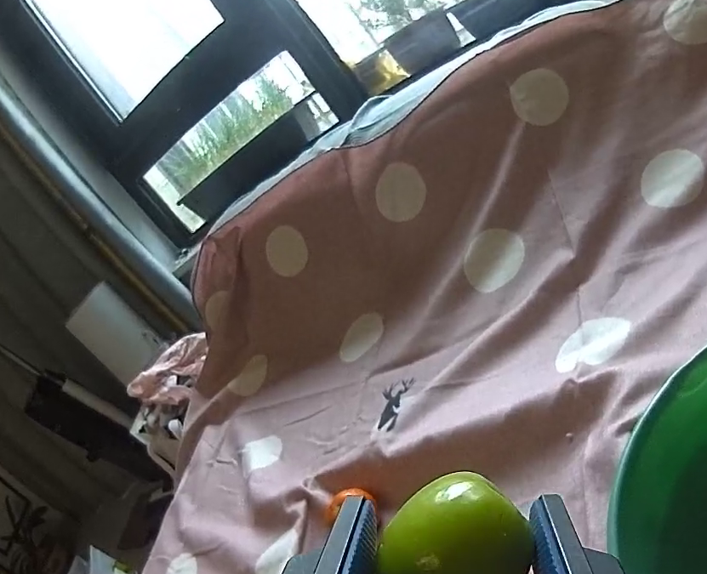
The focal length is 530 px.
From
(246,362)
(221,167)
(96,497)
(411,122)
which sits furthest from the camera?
(96,497)

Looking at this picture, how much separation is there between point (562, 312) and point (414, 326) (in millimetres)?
169

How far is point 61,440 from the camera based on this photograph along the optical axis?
6.209ft

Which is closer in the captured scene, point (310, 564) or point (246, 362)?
point (310, 564)

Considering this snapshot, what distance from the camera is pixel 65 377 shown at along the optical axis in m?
1.360

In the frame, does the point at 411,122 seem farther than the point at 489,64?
Yes

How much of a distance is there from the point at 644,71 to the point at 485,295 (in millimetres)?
303

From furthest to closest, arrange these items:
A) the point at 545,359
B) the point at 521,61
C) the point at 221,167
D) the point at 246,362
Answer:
1. the point at 221,167
2. the point at 246,362
3. the point at 521,61
4. the point at 545,359

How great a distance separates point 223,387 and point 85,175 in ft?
3.099

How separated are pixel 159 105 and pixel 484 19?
86.4 cm

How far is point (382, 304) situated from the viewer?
2.117 feet

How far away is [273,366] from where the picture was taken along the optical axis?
730mm

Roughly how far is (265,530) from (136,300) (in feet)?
3.370

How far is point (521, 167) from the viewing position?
53.4 centimetres

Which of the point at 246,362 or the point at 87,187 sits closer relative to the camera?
the point at 246,362

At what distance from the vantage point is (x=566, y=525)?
9.2 centimetres

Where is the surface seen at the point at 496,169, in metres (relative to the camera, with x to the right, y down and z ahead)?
(0.153, -0.133, 0.558)

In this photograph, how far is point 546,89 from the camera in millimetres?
530

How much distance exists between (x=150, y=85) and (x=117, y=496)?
5.286 feet

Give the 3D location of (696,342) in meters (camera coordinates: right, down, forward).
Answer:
(0.237, 0.032, 0.309)

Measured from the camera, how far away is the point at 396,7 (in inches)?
47.16

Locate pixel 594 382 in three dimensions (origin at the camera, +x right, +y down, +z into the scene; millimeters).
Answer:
(156, 60, 312)

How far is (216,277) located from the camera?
785 mm
